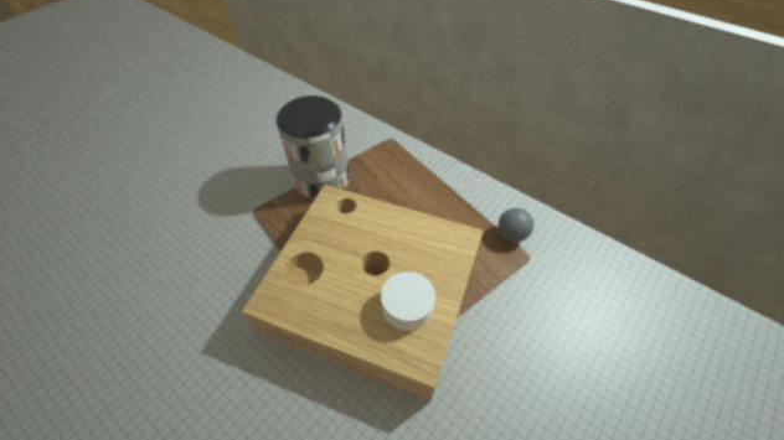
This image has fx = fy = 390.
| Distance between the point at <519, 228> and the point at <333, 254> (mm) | 206 mm |
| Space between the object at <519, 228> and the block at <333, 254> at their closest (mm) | 32 mm |
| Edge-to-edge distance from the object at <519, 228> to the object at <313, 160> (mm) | 196 mm |
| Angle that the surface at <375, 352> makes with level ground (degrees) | 0° |
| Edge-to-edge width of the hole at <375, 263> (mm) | 29 mm |
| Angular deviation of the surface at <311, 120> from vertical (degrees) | 90° |
